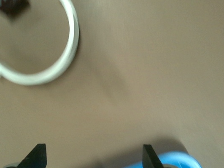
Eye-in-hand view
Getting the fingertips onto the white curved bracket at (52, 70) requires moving 6.9 cm left, 8.6 cm up and 9.3 cm forward.
